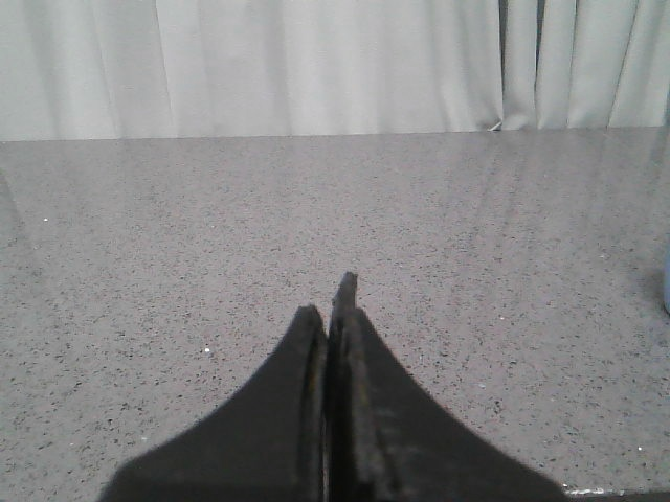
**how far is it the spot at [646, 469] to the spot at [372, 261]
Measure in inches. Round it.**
That's roughly 10 inches.

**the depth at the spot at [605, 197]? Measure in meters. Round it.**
I'd say 0.61 meters.

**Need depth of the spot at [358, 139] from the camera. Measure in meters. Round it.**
Close to 0.82 meters.

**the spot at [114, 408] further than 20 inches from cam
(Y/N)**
N

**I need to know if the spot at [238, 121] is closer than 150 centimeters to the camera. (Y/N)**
Y

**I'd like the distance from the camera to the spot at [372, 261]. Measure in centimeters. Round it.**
Around 48 centimeters.

